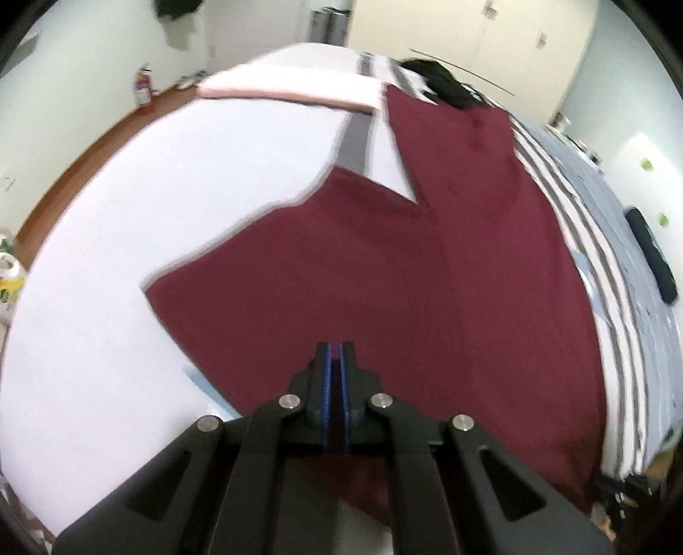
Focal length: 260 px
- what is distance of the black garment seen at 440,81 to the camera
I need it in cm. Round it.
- Approx. 54 cm.
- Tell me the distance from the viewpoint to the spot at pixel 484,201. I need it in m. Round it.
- Approx. 0.25 m.
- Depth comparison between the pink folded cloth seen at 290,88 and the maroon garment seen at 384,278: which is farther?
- The pink folded cloth.
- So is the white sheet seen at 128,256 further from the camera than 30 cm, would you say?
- No.
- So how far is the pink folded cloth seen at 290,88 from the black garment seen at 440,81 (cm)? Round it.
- Approx. 48 cm.
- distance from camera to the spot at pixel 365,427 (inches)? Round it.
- Approx. 3 in.
